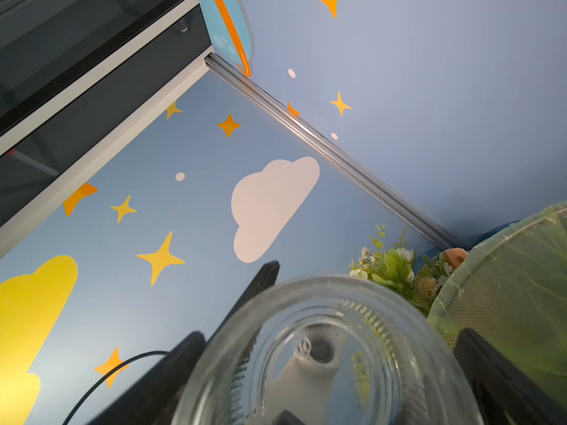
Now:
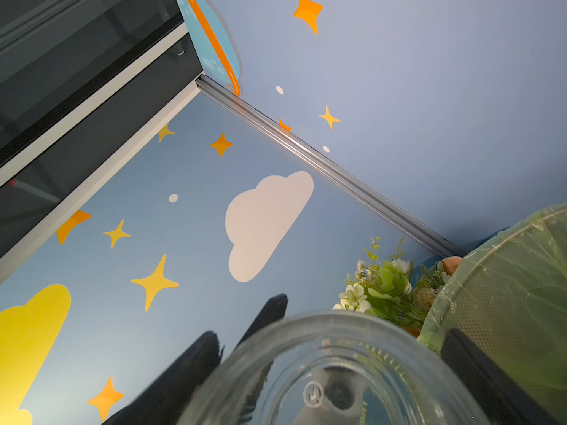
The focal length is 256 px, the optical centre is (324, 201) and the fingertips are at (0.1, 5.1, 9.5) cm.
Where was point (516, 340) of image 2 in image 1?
[519, 327]
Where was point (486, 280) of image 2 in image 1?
[494, 269]
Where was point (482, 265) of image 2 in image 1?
[491, 254]
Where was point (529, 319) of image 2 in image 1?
[532, 308]
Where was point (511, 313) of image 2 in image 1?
[515, 302]
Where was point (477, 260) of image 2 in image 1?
[487, 249]
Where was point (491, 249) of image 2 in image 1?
[502, 240]
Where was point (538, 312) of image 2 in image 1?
[542, 301]
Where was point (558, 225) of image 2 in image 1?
out of view
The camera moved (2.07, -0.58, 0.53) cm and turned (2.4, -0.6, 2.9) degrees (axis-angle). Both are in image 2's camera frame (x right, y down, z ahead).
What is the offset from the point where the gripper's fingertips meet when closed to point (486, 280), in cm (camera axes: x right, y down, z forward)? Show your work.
In image 1: (494, 269)
Lens distortion: small
Without the rotation = (494, 269) rotated by (-2.4, 0.6, -2.9) degrees = (503, 272)
Parallax in x = 503 - 486 = 17 px
Pixels from centre = 503 - 324 = 179 px
Depth = (focal length * move right - pixels from centre * move ahead) / parallax = (256 * 2.07 - 179 * 0.53) / 17 = (529.92 - 94.87) / 17 = 435.05 / 17 = 25.6 cm
Right of the camera: about 16.2 cm
Down from the camera: about 7.4 cm
From the fingertips = (right, down, depth) - fingertips = (16.2, 7.4, 25.6) - (0.1, 5.1, 9.5) = (16.1, 2.3, 16.1) cm
Between the fingers? no
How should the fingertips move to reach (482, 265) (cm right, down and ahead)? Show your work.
In image 1: (491, 254)
Lens distortion: small
Without the rotation = (491, 254) rotated by (-2.4, 0.6, -2.9) degrees = (499, 257)
Parallax in x = 499 - 482 = 17 px
Pixels from centre = 499 - 324 = 175 px
Depth = (focal length * move right - pixels from centre * move ahead) / parallax = (256 * 2.07 - 175 * 0.53) / 17 = (529.92 - 92.75) / 17 = 437.17 / 17 = 25.7 cm
Right of the camera: about 15.9 cm
Down from the camera: about 6.0 cm
From the fingertips = (right, down, depth) - fingertips = (15.9, 6.0, 25.7) - (0.1, 5.1, 9.5) = (15.8, 0.9, 16.2) cm
Between the fingers? no
